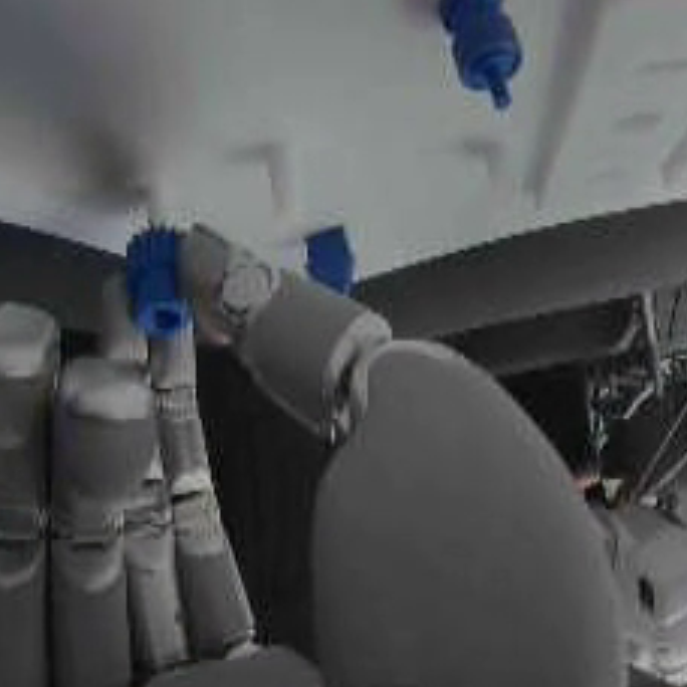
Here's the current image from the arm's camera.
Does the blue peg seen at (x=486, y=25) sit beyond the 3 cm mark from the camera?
yep
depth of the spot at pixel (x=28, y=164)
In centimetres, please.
I'd estimate 8.3 cm.
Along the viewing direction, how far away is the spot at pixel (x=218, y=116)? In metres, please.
The camera is 0.097 m from the spot at pixel (x=218, y=116).
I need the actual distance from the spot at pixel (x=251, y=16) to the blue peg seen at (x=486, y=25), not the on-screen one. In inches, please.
1.8 in or so.
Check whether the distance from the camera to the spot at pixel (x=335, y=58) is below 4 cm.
nope
